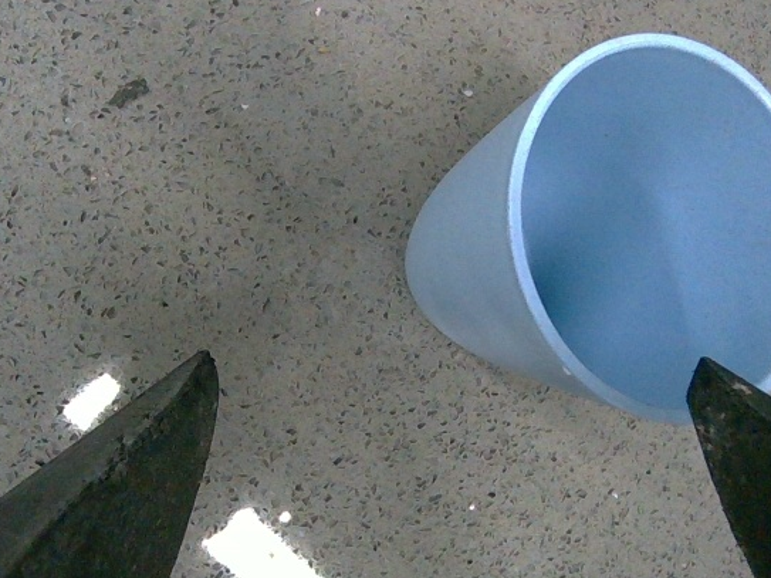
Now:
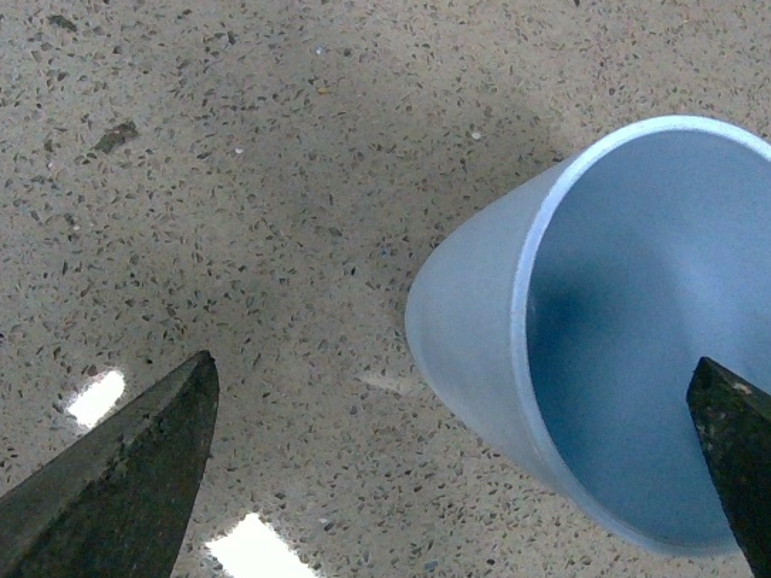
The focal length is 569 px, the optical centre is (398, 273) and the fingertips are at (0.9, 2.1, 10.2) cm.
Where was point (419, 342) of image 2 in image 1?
[422, 284]
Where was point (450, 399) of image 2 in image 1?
[457, 333]
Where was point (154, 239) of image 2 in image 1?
[166, 189]
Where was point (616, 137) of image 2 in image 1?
[587, 55]
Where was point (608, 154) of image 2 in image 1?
[580, 73]
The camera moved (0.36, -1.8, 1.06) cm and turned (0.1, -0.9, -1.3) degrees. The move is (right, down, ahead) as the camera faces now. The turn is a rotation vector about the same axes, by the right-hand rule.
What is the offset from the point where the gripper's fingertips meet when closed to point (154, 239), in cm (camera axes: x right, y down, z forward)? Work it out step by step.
Match in image 1: (166, 189)
Lens distortion: small
With the camera's turn undone = (166, 189) rotated by (-0.1, 0.9, 1.3) degrees = (178, 185)
Disparity in y = 185 - 239 = -54 px
Pixels from centre = 185 - 273 = -88 px
Depth = (focal length * move down - pixels from centre * move ahead) / disparity = (569 * (-1.8) - (-88) * 1.06) / (-54) = (-1024.2 - (-93.28)) / (-54) = -930.92 / (-54) = 17.2 cm
Right of the camera = (x - centre x) * depth / focal length = (154 - 398) * 17.2 / 569 = -7.4 cm
Down from the camera = (y - centre y) * depth / focal length = (239 - 273) * 17.2 / 569 = -1.0 cm
From the fingertips = (right, down, depth) - fingertips = (-7.4, -1.0, 17.2) - (0.9, 2.1, 10.2) = (-8.3, -3.1, 7.0) cm
Would the fingertips close on that exact spot? no
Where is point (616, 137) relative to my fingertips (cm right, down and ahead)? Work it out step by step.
Match in image 1: (587, 55)
Lens distortion: small
With the camera's turn undone = (587, 55) rotated by (-0.1, 0.9, 1.3) degrees = (602, 59)
Disparity in y = 59 - 137 = -78 px
Pixels from centre = 59 - 273 = -214 px
Depth = (focal length * move down - pixels from centre * move ahead) / disparity = (569 * (-1.8) - (-214) * 1.06) / (-78) = (-1024.2 - (-226.84)) / (-78) = -797.36 / (-78) = 10.2 cm
Right of the camera = (x - centre x) * depth / focal length = (616 - 398) * 10.2 / 569 = 3.9 cm
Down from the camera = (y - centre y) * depth / focal length = (137 - 273) * 10.2 / 569 = -2.4 cm
From the fingertips = (right, down, depth) - fingertips = (3.9, -2.4, 10.2) - (0.9, 2.1, 10.2) = (3.0, -4.5, 0.0) cm
Would the fingertips close on that exact spot? no
